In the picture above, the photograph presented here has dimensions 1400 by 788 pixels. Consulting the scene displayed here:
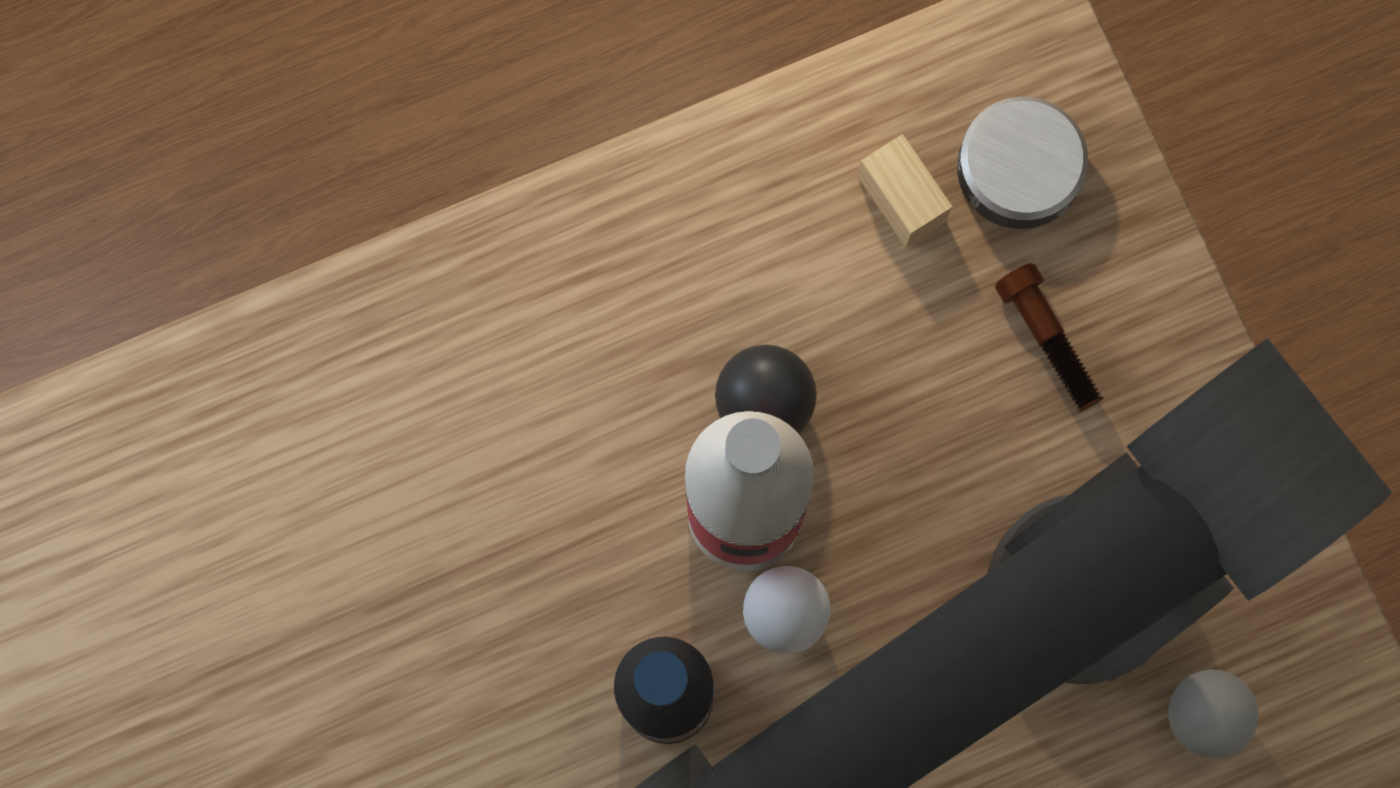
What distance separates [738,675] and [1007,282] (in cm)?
31.5

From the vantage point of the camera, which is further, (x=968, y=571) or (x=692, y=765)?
(x=968, y=571)

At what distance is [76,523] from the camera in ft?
5.298

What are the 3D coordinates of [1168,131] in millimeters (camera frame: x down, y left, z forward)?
(-256, -457, 2373)

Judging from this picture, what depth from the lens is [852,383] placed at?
162.9 centimetres

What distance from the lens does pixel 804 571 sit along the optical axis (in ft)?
5.145

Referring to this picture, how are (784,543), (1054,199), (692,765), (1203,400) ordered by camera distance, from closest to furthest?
(1203,400), (692,765), (784,543), (1054,199)

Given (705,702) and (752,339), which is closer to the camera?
(705,702)

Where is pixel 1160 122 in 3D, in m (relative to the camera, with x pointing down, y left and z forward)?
(-0.265, -0.450, 2.375)

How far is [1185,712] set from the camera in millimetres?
1544

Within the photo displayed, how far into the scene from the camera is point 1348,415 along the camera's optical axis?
2325 millimetres

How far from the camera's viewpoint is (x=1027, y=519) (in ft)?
5.175

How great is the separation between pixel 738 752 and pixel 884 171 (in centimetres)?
43.0

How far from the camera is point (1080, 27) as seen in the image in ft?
5.481

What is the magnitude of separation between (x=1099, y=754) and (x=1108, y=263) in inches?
12.93

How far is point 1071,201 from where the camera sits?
162.1 centimetres

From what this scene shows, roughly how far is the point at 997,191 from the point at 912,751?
1.465 ft

